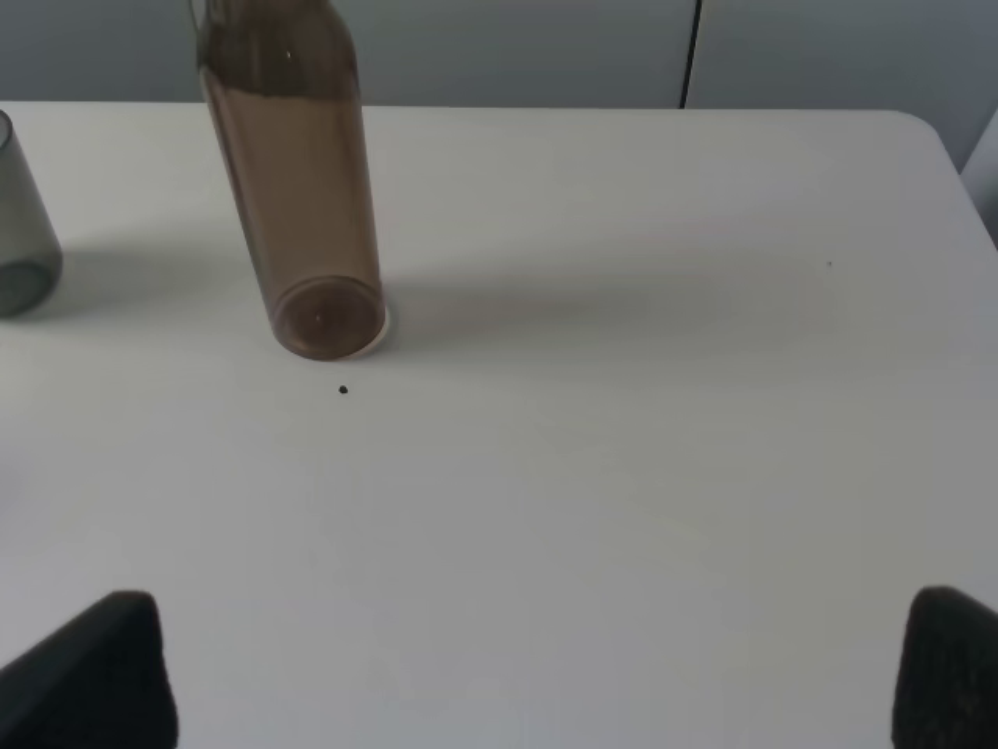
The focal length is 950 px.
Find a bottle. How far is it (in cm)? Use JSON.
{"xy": [298, 188], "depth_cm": 40.9}
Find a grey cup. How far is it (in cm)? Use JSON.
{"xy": [24, 227], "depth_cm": 49.2}
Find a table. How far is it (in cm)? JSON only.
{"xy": [655, 392], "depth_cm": 49.4}
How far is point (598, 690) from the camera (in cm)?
38.9
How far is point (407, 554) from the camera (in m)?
0.42
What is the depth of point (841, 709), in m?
0.39
